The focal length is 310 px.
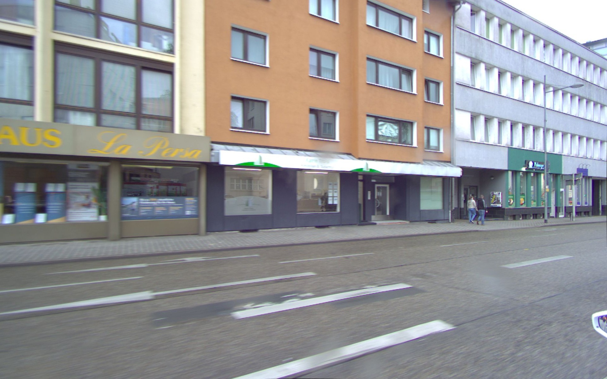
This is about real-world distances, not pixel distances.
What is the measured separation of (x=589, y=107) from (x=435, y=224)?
24952 mm

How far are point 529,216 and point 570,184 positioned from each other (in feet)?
24.4

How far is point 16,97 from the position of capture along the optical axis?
31.3 feet

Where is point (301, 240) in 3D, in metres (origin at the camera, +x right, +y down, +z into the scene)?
(-0.16, 1.72, 11.48)

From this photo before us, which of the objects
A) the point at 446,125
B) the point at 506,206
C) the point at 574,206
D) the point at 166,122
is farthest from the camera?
the point at 574,206

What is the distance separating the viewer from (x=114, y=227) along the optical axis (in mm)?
10459

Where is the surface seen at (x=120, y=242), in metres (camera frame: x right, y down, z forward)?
(-5.79, 1.52, 9.72)

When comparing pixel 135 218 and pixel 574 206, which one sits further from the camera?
pixel 574 206

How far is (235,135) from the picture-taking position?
41.2ft

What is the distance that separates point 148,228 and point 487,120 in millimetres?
21939

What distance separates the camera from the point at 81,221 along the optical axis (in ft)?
33.4

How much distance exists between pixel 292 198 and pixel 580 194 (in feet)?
97.5

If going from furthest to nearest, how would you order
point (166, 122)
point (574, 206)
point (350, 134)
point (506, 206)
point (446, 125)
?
1. point (574, 206)
2. point (506, 206)
3. point (446, 125)
4. point (350, 134)
5. point (166, 122)

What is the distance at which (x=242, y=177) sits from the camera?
18157mm

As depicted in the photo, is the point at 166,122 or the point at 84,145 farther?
the point at 166,122

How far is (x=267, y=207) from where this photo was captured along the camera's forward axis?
13.7 metres

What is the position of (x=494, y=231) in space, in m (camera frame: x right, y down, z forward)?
(8.66, 1.77, 14.26)

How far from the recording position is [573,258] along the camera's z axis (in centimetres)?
747

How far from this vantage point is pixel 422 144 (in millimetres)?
18098

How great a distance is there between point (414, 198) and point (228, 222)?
10.8 metres

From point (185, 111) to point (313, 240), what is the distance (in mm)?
6737

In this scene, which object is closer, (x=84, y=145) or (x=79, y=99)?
(x=84, y=145)

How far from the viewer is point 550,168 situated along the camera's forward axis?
83.3 feet
